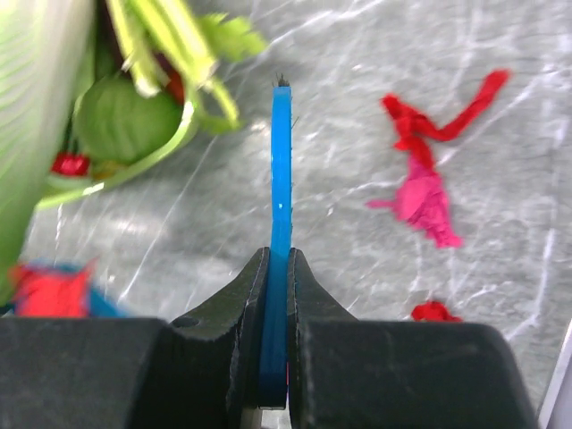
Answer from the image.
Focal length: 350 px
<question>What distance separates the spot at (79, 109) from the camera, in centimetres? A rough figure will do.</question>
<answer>32 cm</answer>
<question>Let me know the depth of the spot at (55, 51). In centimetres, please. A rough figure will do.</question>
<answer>28 cm</answer>
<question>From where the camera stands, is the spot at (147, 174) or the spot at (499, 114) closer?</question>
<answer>the spot at (499, 114)</answer>
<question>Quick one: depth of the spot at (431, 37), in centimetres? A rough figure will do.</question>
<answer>35 cm</answer>
